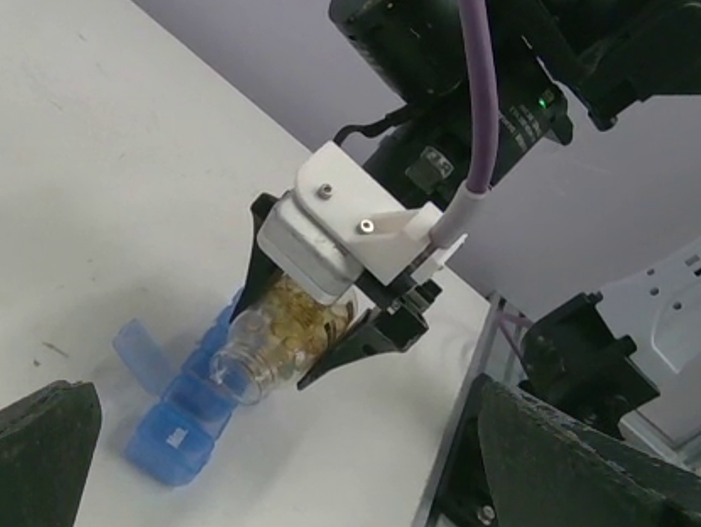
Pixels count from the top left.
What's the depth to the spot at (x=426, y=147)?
around 12.6 inches
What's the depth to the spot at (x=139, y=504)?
around 12.4 inches
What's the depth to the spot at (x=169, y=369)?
around 14.4 inches
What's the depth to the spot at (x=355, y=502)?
around 16.1 inches
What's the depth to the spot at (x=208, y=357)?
around 15.3 inches
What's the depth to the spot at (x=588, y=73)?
around 11.9 inches
